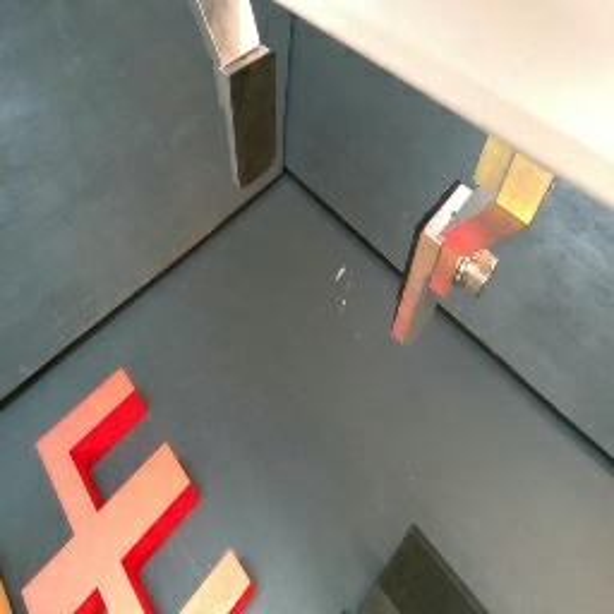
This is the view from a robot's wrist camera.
<question>If I'm looking through this camera, how far away is point [157, 37], in millimeters? Answer in JSON.</question>
<answer>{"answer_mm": 343}</answer>
<question>In this picture, how far from the camera is point [538, 272], in millimeters? Answer in JSON.</question>
<answer>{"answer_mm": 304}</answer>
<question>Could you estimate how far point [183, 312] is from the camera, in millimeters? Answer in JSON.</question>
<answer>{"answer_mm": 348}</answer>
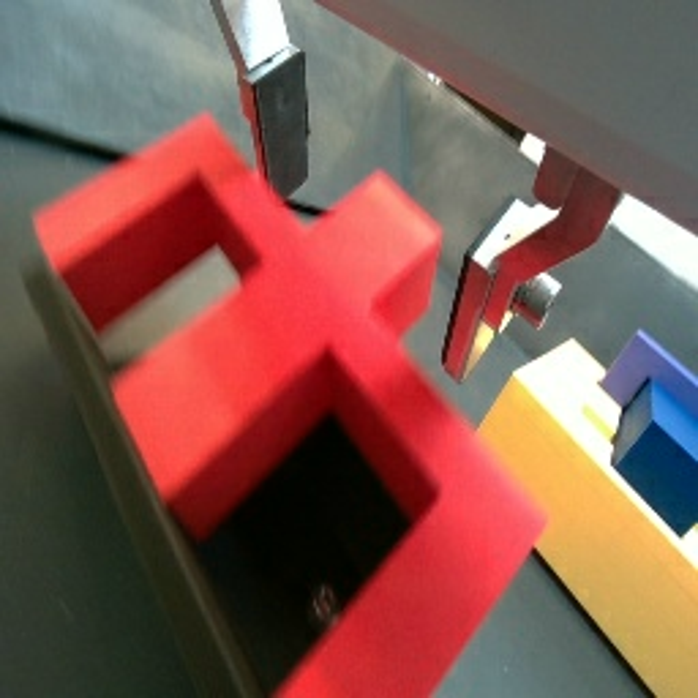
<question>If I'm looking through this camera, how far away is point [434, 361], in millimeters? Answer in JSON.</question>
<answer>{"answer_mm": 345}</answer>
<question>In this picture, how far from the camera is point [96, 513], in millimeters? Answer in JSON.</question>
<answer>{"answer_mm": 123}</answer>
<question>Could you estimate how far point [372, 145] is from the camera, in millimeters? Answer in JSON.</question>
<answer>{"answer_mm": 520}</answer>
